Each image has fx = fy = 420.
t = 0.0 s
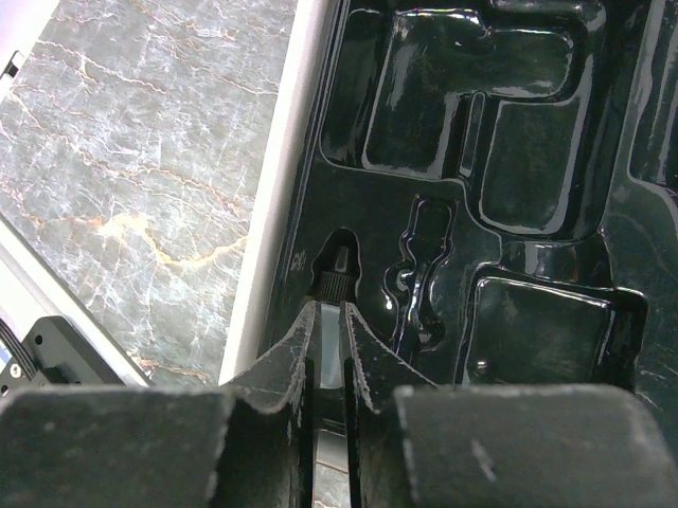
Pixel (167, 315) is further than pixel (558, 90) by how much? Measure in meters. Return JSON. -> {"result_m": 0.064}
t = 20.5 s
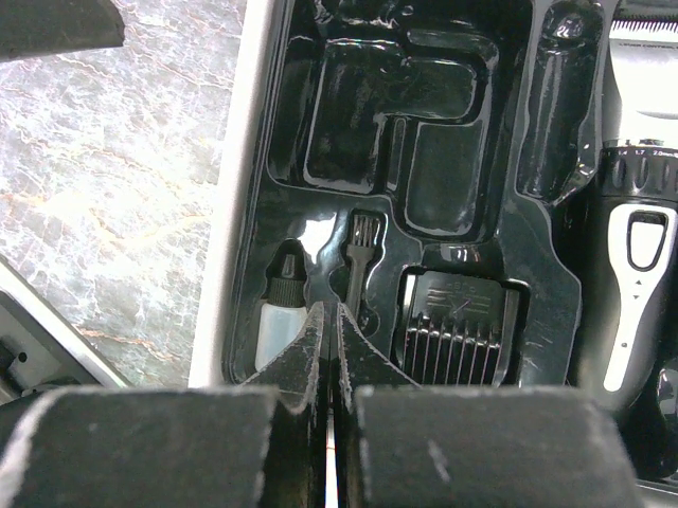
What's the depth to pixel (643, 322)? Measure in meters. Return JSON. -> {"result_m": 0.161}
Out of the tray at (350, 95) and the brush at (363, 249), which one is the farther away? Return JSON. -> {"result": "tray"}
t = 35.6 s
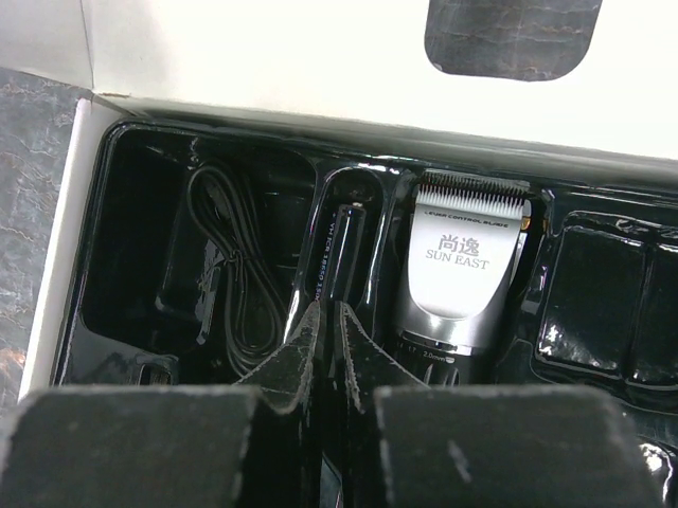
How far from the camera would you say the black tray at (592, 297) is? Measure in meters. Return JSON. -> {"result_m": 0.130}
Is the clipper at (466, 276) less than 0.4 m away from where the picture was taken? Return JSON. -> {"result": true}
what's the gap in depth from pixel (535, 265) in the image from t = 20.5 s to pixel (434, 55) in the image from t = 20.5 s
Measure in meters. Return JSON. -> {"result_m": 0.046}
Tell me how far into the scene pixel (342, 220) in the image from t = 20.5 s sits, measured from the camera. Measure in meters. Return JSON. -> {"result_m": 0.176}
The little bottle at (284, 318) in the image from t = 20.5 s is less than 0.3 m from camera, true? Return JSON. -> {"result": true}
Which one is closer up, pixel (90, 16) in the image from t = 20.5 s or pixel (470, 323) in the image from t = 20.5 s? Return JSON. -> {"result": "pixel (90, 16) in the image from t = 20.5 s"}
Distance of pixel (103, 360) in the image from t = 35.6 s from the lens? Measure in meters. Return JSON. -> {"result_m": 0.182}
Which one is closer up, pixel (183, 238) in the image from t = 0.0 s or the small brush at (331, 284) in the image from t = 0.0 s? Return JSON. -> {"result": "small brush at (331, 284) in the image from t = 0.0 s"}
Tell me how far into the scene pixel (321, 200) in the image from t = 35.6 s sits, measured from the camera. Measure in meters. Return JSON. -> {"result_m": 0.156}
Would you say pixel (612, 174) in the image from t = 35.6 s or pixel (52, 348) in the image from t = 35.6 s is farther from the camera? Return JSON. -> {"result": "pixel (52, 348) in the image from t = 35.6 s"}
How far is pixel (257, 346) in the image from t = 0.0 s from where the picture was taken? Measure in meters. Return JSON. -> {"result_m": 0.159}
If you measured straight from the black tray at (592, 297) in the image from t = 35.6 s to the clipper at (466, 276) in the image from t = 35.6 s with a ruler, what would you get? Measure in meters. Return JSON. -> {"result_m": 0.039}
